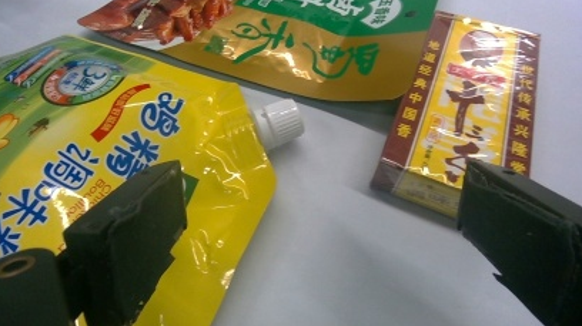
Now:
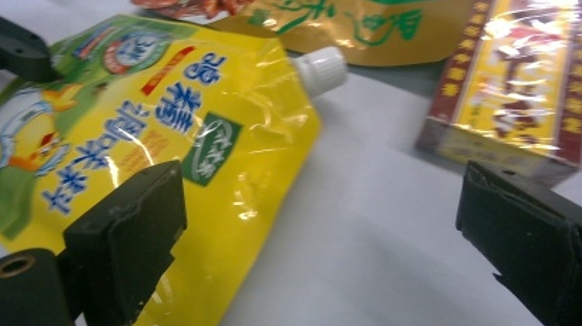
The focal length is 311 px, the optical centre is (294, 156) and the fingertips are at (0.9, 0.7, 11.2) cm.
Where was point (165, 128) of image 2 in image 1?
[116, 177]
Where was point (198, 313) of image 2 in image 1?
out of view
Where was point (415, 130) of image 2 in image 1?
[372, 168]
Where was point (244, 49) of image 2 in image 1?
[202, 92]
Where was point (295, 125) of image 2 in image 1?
[253, 181]
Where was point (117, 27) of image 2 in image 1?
[63, 51]
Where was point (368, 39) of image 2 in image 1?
[326, 71]
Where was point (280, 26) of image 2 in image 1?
[237, 54]
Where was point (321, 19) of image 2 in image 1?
[280, 49]
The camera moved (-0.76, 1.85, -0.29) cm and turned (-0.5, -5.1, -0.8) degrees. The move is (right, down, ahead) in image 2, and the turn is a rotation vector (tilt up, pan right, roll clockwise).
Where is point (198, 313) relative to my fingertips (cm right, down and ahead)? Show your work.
Same point in image 1: out of view, so can't triangulate
Depth by eye ≈ 11.6 cm
Right of the camera = (x − centre x) × depth ÷ focal length = (198 − 294) × 11.6 ÷ 311 = -3.6 cm
Down from the camera = (y − centre y) × depth ÷ focal length = (313 − 156) × 11.6 ÷ 311 = 5.9 cm
From the fingertips = (right, down, depth) − fingertips = (-3.6, 5.9, 11.6) − (0.9, 0.7, 11.2) = (-4.5, 5.2, 0.4) cm
Between the fingers? no
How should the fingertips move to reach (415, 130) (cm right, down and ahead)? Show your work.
Same point in image 1: (372, 168)
Lens distortion: small
Without the rotation = (372, 168) rotated by (0.5, 5.1, 0.8) degrees = (402, 167)
Disparity in y = 167 − 130 = 37 px
Pixels from centre = 167 − 156 = 11 px
Depth = (focal length × move down − pixels from centre × move ahead) ÷ disparity = (311 × 1.85 − 11 × (-0.29)) ÷ 37 = (575.35 − (-3.19)) ÷ 37 = 578.54 ÷ 37 = 15.6 cm
Right of the camera = (x − centre x) × depth ÷ focal length = (415 − 294) × 15.6 ÷ 311 = 6.1 cm
Down from the camera = (y − centre y) × depth ÷ focal length = (130 − 156) × 15.6 ÷ 311 = -1.3 cm
From the fingertips = (right, down, depth) − fingertips = (6.1, -1.3, 15.6) − (0.9, 0.7, 11.2) = (5.2, -2.0, 4.4) cm
Between the fingers? no
